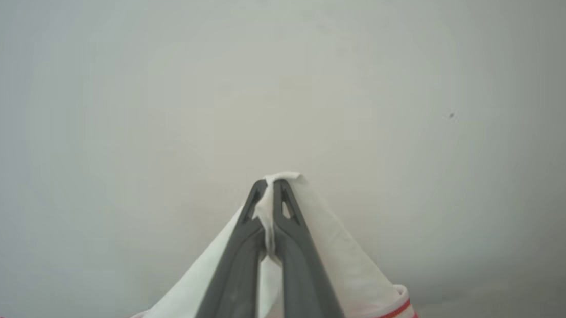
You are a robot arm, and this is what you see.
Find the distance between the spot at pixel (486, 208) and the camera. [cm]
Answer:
41.7
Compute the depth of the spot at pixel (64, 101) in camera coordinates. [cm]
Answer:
43.6
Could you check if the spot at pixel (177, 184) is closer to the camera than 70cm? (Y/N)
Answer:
Y
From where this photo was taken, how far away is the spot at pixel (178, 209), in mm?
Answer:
480
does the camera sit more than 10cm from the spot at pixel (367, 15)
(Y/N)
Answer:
Y
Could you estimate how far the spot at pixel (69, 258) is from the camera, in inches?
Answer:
22.1
